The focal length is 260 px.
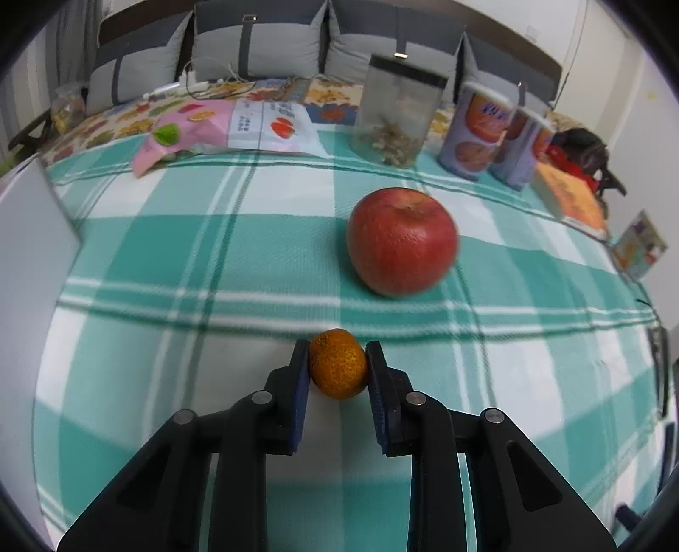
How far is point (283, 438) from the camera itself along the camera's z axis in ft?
0.204

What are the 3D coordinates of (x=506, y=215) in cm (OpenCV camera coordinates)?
(20.0, -7.6, 25.3)

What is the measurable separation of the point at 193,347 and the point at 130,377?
0.155ft

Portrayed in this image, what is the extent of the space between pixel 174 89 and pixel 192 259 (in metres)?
0.988

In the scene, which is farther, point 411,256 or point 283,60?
point 283,60

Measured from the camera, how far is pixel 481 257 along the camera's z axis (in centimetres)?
20.1

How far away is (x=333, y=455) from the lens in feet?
0.348

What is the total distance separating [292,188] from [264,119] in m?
0.100

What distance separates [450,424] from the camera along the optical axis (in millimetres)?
61

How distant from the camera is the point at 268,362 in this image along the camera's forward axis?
0.429 ft

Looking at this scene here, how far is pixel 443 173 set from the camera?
0.921 ft

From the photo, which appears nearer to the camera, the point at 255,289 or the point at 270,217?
the point at 255,289

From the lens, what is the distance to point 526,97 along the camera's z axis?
739mm

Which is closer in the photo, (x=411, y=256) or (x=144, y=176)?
(x=411, y=256)

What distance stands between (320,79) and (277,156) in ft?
2.768

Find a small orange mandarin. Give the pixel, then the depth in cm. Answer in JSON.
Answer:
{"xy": [338, 364], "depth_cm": 10.3}

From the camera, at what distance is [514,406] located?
127 mm

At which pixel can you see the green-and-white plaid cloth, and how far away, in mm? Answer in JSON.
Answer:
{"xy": [170, 255], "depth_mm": 161}

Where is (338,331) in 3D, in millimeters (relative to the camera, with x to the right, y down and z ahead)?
(1, 23, 118)
